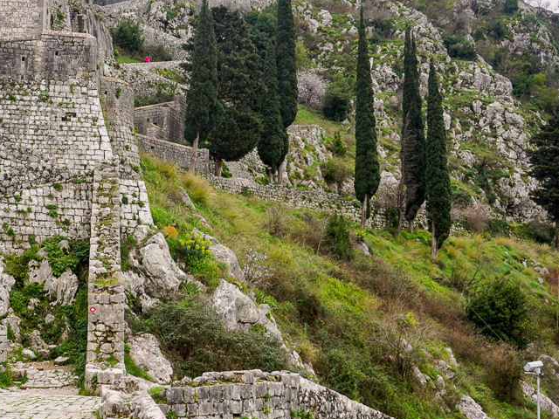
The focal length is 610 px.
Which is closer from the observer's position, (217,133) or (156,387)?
(156,387)

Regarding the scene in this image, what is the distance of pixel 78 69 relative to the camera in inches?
715

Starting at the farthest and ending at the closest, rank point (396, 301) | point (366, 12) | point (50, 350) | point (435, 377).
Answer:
point (366, 12)
point (396, 301)
point (435, 377)
point (50, 350)

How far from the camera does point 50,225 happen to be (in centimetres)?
1474

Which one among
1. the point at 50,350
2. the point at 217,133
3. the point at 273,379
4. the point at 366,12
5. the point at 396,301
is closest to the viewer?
the point at 273,379

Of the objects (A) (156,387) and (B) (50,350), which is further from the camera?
(B) (50,350)

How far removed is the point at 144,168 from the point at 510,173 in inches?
1618

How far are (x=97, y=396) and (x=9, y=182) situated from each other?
7820 millimetres

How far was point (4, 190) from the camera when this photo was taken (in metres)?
15.0

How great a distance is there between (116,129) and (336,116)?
36235 mm

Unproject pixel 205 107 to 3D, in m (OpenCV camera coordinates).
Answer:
(-3.84, -5.27, 31.04)

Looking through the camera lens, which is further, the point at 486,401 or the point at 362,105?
the point at 362,105

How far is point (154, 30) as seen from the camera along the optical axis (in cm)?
5495

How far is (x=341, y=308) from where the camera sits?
2084 centimetres

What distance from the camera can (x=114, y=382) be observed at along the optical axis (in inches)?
398

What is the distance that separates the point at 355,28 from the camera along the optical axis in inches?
2774

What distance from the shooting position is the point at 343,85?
184 feet

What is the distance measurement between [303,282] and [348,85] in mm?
38655

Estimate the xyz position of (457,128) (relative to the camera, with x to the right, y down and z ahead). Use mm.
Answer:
(16309, -7568, 59250)

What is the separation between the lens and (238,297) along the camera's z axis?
48.6 feet

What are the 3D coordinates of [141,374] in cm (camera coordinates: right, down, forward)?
(-257, 309, 1113)

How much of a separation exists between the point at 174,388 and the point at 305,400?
3053 millimetres

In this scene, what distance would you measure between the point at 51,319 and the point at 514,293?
809 inches
